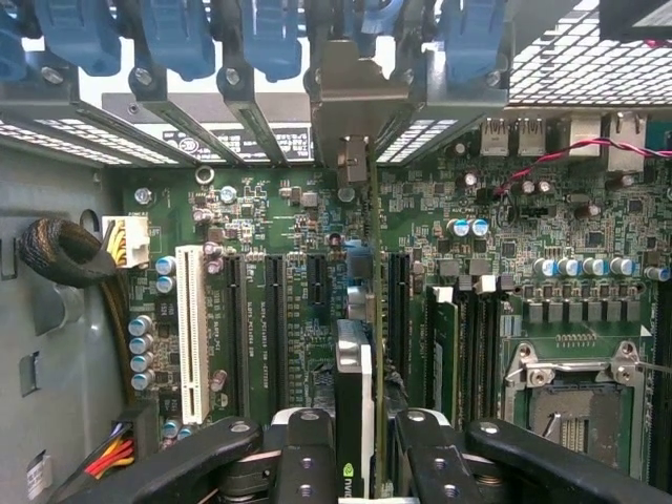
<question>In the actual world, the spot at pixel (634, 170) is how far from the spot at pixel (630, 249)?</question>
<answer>Approximately 51 millimeters</answer>
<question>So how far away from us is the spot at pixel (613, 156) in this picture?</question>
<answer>Approximately 180 millimeters</answer>
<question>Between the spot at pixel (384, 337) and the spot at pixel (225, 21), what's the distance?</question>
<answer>Approximately 161 millimeters</answer>
